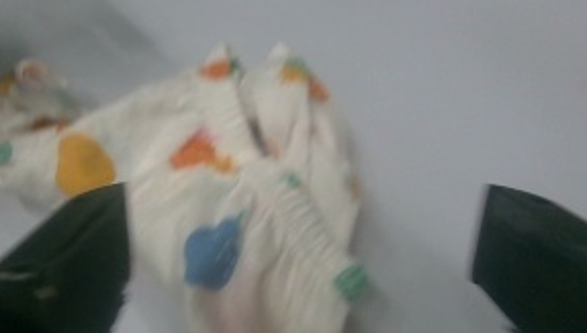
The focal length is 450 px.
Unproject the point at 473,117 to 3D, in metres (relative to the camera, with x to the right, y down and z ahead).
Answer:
(0.096, -0.026, 0.249)

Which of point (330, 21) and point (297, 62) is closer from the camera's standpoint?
point (297, 62)

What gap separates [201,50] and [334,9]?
0.097m

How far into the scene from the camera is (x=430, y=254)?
0.201 metres

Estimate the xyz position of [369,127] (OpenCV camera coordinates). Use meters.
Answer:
(0.040, -0.021, 0.244)

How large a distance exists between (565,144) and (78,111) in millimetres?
267

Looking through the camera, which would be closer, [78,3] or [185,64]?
[185,64]

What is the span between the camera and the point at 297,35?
29.9 cm

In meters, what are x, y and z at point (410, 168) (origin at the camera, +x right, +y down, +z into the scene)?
(0.058, 0.001, 0.229)

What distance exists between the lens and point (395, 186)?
0.223 meters

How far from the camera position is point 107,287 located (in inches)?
3.03

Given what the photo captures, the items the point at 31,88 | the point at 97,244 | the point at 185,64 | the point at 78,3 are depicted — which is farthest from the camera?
the point at 78,3

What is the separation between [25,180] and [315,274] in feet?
0.498

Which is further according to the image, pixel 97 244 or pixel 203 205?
pixel 203 205

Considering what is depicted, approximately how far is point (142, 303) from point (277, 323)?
0.229ft

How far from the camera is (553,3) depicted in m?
0.311

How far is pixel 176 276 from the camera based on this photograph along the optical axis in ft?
0.517

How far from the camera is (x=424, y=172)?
22.8cm

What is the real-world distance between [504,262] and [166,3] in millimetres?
315

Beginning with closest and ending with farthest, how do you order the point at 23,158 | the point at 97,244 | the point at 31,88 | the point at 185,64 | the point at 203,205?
the point at 97,244 < the point at 203,205 < the point at 23,158 < the point at 31,88 < the point at 185,64

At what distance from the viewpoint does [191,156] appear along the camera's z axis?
201 mm

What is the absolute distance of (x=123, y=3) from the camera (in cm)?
33.5

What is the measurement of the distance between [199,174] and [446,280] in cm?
11.5
